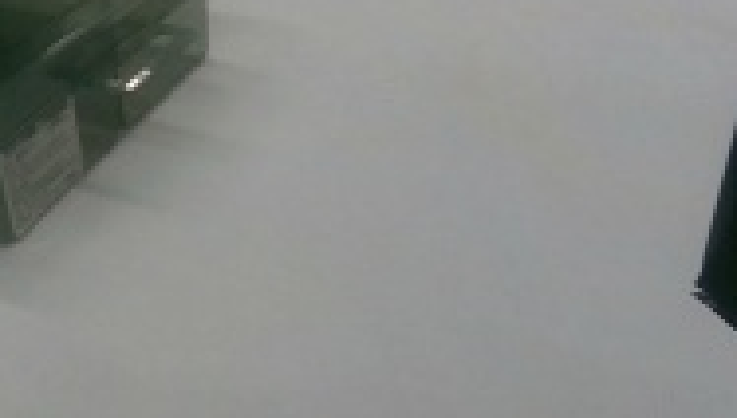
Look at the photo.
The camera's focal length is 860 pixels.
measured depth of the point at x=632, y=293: 22.8 cm
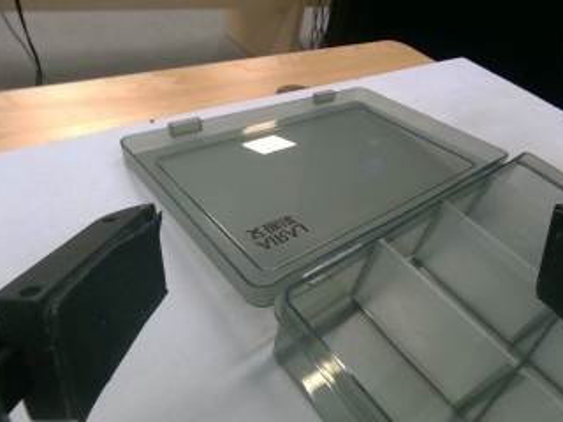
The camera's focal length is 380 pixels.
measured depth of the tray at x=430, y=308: 13.8 cm
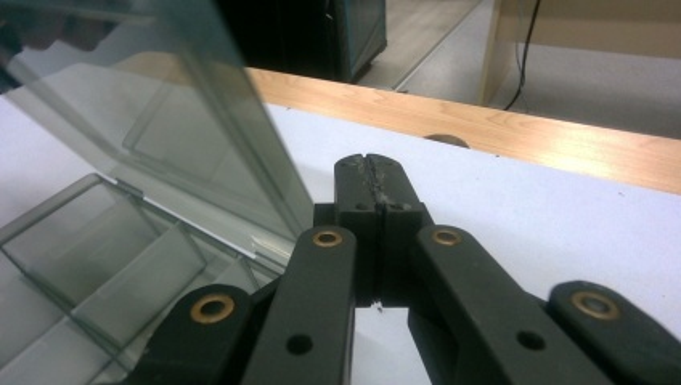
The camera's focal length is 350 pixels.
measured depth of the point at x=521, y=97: 162.1 cm
